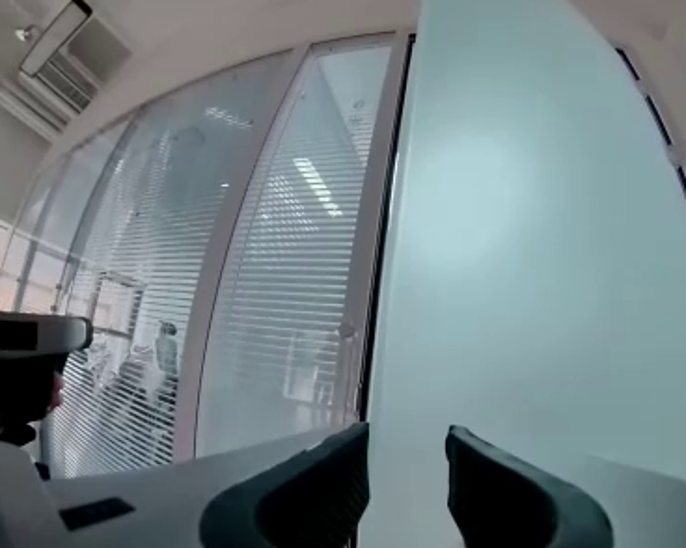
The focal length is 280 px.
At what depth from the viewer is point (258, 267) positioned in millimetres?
772

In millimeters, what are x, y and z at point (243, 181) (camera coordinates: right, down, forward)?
(-326, -292, 892)

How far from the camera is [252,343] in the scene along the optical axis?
2.322 ft

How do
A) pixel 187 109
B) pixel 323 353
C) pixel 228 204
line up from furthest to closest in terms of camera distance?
pixel 187 109 > pixel 228 204 > pixel 323 353

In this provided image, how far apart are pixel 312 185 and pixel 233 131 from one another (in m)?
0.49

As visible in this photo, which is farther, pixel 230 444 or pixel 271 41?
pixel 271 41

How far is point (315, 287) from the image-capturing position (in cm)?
69.5

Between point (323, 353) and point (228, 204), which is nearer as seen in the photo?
point (323, 353)

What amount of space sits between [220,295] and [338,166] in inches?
19.20

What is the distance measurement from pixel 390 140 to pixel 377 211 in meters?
0.24

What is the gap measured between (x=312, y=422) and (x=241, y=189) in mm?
705

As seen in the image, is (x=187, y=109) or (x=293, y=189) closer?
(x=293, y=189)

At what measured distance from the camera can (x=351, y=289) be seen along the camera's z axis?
65.8cm

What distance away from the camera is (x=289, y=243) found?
76.3 centimetres

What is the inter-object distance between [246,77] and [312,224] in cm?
94.7

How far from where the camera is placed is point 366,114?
0.83m

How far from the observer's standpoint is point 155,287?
91.2cm

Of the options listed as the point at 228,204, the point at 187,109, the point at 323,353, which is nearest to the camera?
the point at 323,353

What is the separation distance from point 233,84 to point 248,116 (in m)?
0.34

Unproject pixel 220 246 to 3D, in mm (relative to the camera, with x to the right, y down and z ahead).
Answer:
(-363, -80, 835)

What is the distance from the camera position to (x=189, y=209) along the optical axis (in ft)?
3.14

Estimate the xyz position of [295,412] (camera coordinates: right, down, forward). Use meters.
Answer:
(-0.119, 0.316, 0.617)

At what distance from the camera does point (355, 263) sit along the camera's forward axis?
2.218ft
